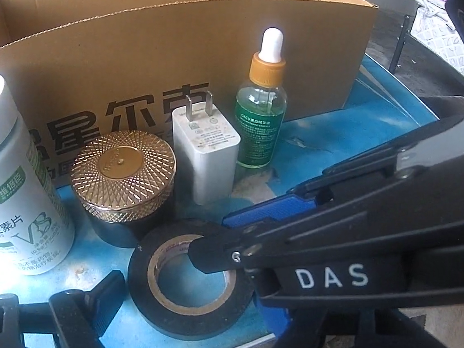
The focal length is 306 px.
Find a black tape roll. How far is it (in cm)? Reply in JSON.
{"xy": [186, 296], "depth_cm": 16.0}
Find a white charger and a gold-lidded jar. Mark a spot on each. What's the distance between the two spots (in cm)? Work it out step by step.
White charger: pixel (206, 149), depth ≈ 16.2 cm
Gold-lidded jar: pixel (125, 181), depth ≈ 15.3 cm
Gap in the image plane ≈ 4.6 cm
Depth gap = 16.2 - 15.3 = 0.9 cm
Straight-line distance = √(gap in the image plane² + depth gap²) = √(4.6² + 0.9²) = 4.7 cm
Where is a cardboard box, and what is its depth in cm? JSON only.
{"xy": [144, 41], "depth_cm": 14.6}
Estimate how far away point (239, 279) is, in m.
0.154
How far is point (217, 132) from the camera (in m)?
0.170
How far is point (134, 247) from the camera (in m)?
0.180
